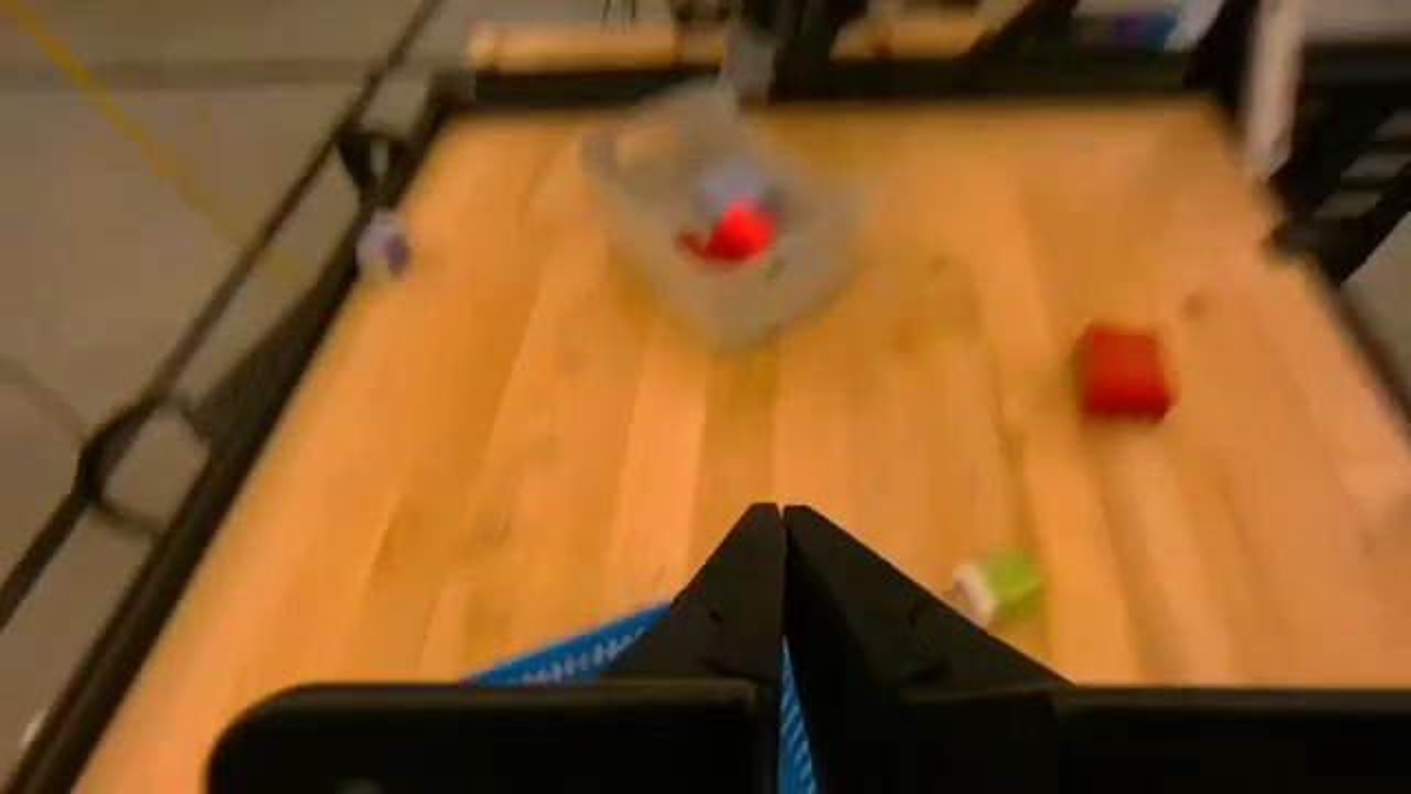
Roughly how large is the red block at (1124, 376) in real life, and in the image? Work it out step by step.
Physical span ≈ 5.7 cm
Opposite edges: (1124, 329), (1124, 417)
Span in the image = 417 − 329 = 88 px
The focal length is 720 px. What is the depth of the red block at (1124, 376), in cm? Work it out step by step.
Distance = focal length × physical span ÷ span in the image = 720 × 5.7 ÷ 88 = 46.6 cm
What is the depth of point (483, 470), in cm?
46.1
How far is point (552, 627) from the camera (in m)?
0.395
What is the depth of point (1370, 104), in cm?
62.8
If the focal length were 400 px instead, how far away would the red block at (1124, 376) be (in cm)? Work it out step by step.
Distance = focal length × physical span ÷ span in the image = 400 × 5.7 ÷ 88 = 25.9 cm
